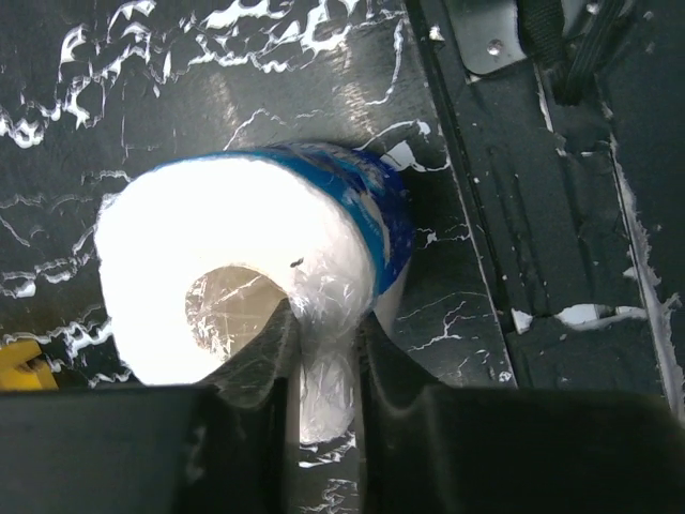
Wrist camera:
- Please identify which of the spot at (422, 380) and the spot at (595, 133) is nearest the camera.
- the spot at (422, 380)
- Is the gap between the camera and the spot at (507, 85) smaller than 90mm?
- no
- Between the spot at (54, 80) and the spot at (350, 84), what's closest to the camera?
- the spot at (350, 84)
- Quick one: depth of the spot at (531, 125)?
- ~197mm
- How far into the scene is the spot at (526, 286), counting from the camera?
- ~219mm
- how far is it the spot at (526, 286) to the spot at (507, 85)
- ~100mm
